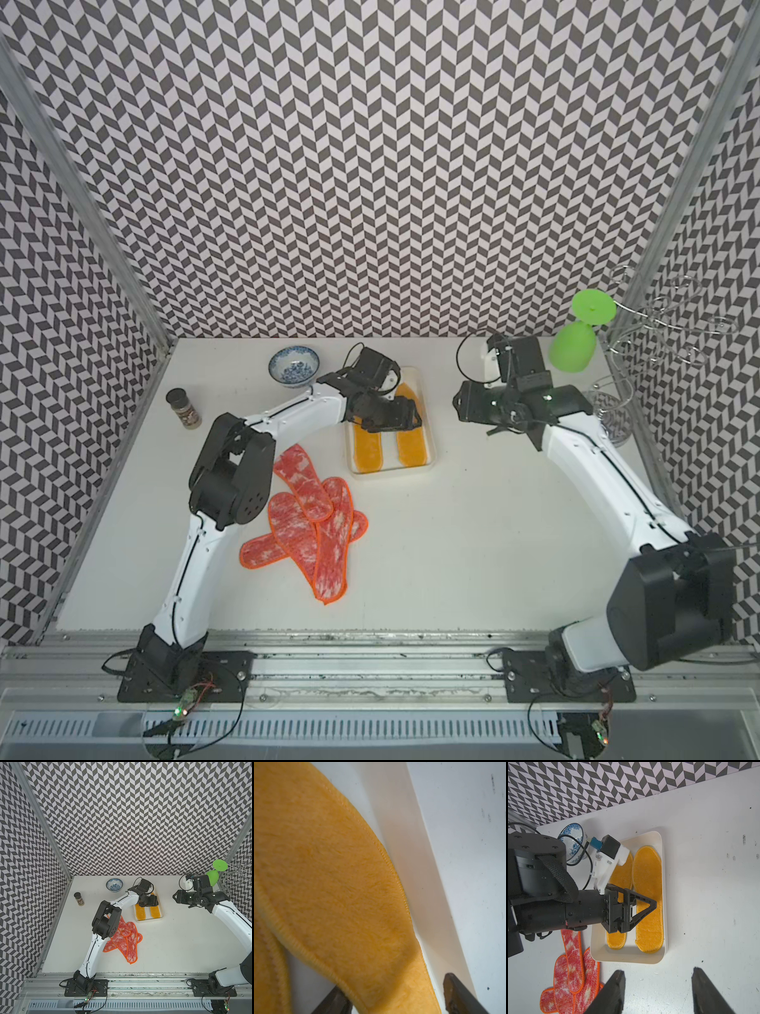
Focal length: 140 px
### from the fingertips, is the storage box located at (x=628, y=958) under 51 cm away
yes

